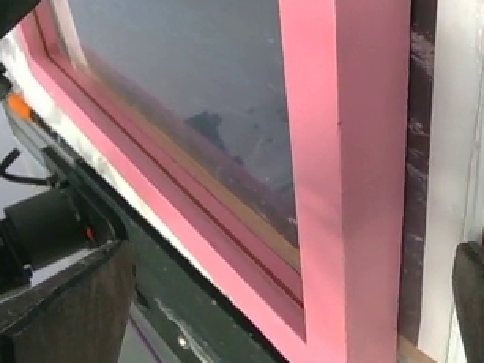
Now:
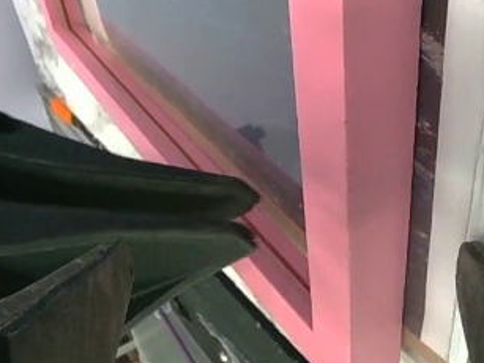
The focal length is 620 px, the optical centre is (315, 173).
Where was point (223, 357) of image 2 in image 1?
[181, 341]
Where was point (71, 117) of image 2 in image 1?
[29, 112]
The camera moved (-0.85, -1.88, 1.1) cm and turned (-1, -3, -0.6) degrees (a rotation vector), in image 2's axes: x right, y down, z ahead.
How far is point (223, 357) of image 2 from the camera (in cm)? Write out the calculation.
Same point in image 1: (181, 341)
Lens distortion: small
With the camera's turn undone = (181, 341) rotated by (1, 3, 0.6) degrees = (213, 327)
Disparity in y = 327 - 357 = -30 px
Pixels from centre = 327 - 173 = 154 px
Depth = (focal length * move down - pixels from centre * move ahead) / disparity = (620 * (-1.88) - 154 * 1.1) / (-30) = (-1165.6 - 169.4) / (-30) = -1335 / (-30) = 44.5 cm
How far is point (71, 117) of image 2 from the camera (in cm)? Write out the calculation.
Same point in image 1: (29, 112)
Lens distortion: small
With the camera's turn undone = (29, 112) rotated by (1, 3, 0.6) degrees = (68, 100)
Disparity in y = 100 - 117 = -17 px
Pixels from centre = 100 - 173 = -73 px
Depth = (focal length * move down - pixels from centre * move ahead) / disparity = (620 * (-1.88) - (-73) * 1.1) / (-17) = (-1165.6 - (-80.3)) / (-17) = -1085.3 / (-17) = 63.8 cm
